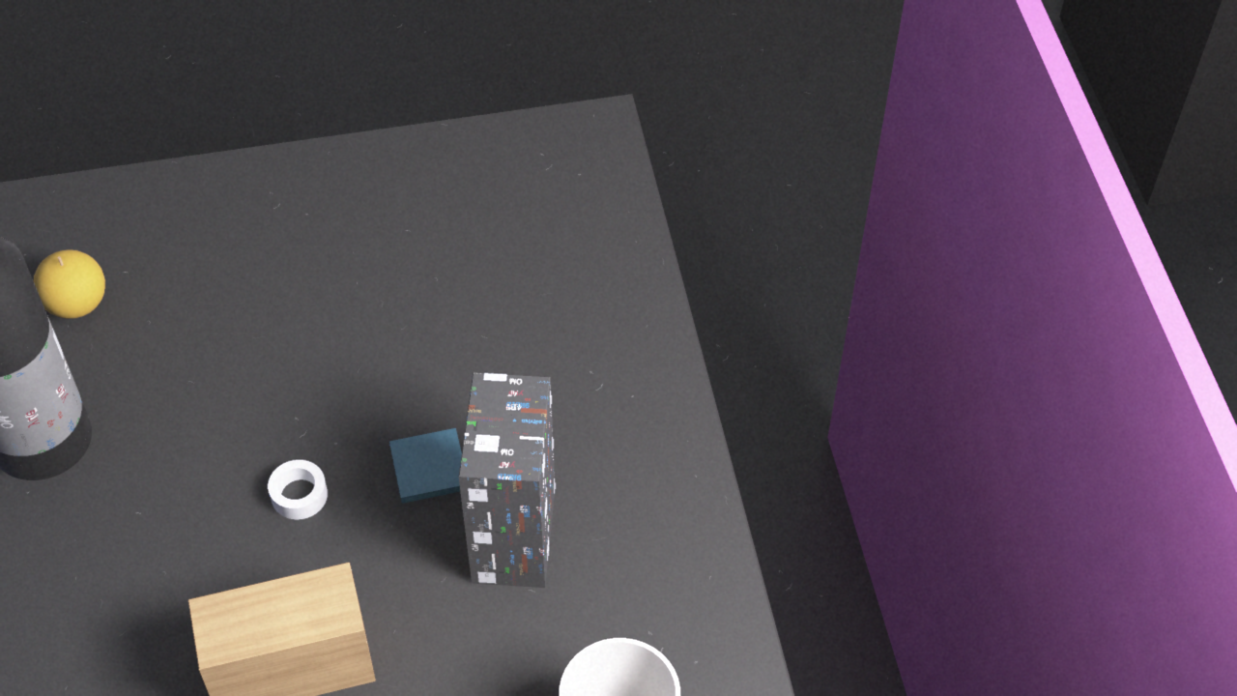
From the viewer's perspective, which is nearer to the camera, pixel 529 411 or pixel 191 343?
pixel 529 411

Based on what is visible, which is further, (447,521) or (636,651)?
(447,521)

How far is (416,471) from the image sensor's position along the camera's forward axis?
63.97 inches

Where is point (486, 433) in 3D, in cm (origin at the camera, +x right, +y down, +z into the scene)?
(-10.2, 6.6, 145.5)

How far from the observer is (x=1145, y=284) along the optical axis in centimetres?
139.3

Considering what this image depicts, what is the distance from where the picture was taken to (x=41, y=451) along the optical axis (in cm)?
159.7

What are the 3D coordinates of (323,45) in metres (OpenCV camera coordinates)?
(-0.466, -0.476, 2.960)

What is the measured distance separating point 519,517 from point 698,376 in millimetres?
286

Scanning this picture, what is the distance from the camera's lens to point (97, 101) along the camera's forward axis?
2.889m

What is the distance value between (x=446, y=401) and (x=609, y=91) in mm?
1314

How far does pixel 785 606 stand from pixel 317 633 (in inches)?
41.32

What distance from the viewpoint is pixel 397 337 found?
1719 millimetres

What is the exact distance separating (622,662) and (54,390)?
527 mm

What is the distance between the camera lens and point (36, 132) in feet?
9.355

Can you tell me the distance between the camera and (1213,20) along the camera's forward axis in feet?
8.095

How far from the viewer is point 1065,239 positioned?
5.049 ft

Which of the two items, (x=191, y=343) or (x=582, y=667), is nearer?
(x=582, y=667)

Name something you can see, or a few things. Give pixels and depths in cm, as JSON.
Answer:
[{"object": "block", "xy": [283, 636], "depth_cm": 144.3}, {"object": "tile", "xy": [427, 465], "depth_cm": 162.8}]
